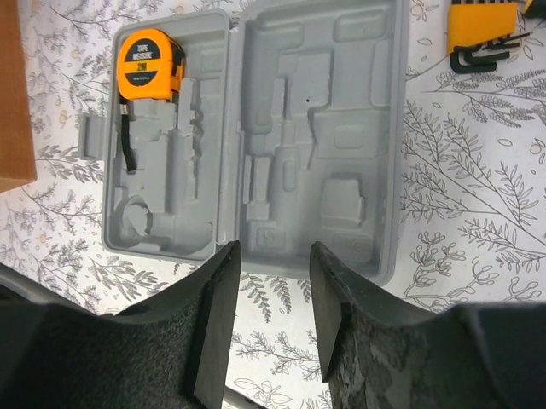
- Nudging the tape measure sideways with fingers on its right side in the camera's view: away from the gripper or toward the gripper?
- Away from the gripper
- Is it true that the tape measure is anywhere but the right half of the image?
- Yes
